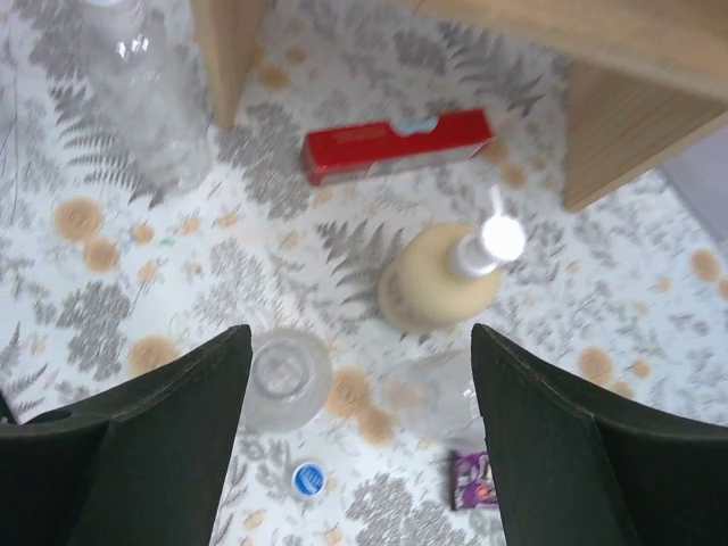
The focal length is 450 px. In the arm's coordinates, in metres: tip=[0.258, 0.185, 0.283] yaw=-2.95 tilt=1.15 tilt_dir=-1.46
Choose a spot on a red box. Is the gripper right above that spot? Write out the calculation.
Red box: at (339, 154)
Where the gripper would land: (308, 377)
Offset right in the picture ~ 0.017 m
Offset up in the picture ~ 0.199 m
Picture right, in the arm's axes = (cos(yaw), sin(yaw)) = (cos(-2.95), sin(-2.95)) = (-0.982, -0.190)
Picture up, in the arm's axes = (-sin(yaw), cos(yaw)) = (0.190, -0.982)
Move = offset right * picture right + offset up * picture up = 0.017 * (-0.982, -0.190) + 0.199 * (0.190, -0.982) = (0.021, -0.199) m
Target = tip + move = (0.258, 0.185) + (0.021, -0.199) = (0.279, -0.014) m
Length of the move = sqrt(0.021**2 + (-0.199)**2) = 0.200 m
Lined up (within 0.02 m)? 0.200 >= 0.02, so no
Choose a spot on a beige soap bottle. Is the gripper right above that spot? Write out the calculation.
Beige soap bottle: at (444, 279)
Where the gripper would land: (308, 377)
Offset right in the picture ~ 0.086 m
Offset up in the picture ~ 0.063 m
Picture right, in the arm's axes = (cos(yaw), sin(yaw)) = (cos(-2.95), sin(-2.95)) = (-0.982, -0.190)
Picture up, in the arm's axes = (-sin(yaw), cos(yaw)) = (0.190, -0.982)
Move = offset right * picture right + offset up * picture up = 0.086 * (-0.982, -0.190) + 0.063 * (0.190, -0.982) = (-0.072, -0.078) m
Target = tip + move = (0.258, 0.185) + (-0.072, -0.078) = (0.186, 0.107) m
Length of the move = sqrt((-0.072)**2 + (-0.078)**2) = 0.106 m
Lined up (within 0.02 m)? 0.106 >= 0.02, so no
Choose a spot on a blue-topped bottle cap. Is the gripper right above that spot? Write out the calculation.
Blue-topped bottle cap: at (309, 474)
Where the gripper would land: (308, 377)
Offset right in the picture ~ 0.002 m
Offset up in the picture ~ -0.082 m
Picture right, in the arm's axes = (cos(yaw), sin(yaw)) = (cos(-2.95), sin(-2.95)) = (-0.982, -0.190)
Picture up, in the arm's axes = (-sin(yaw), cos(yaw)) = (0.190, -0.982)
Move = offset right * picture right + offset up * picture up = 0.002 * (-0.982, -0.190) + (-0.082) * (0.190, -0.982) = (-0.018, 0.080) m
Target = tip + move = (0.258, 0.185) + (-0.018, 0.080) = (0.240, 0.265) m
Length of the move = sqrt((-0.018)**2 + 0.080**2) = 0.082 m
Lined up (within 0.02 m)? 0.082 >= 0.02, so no
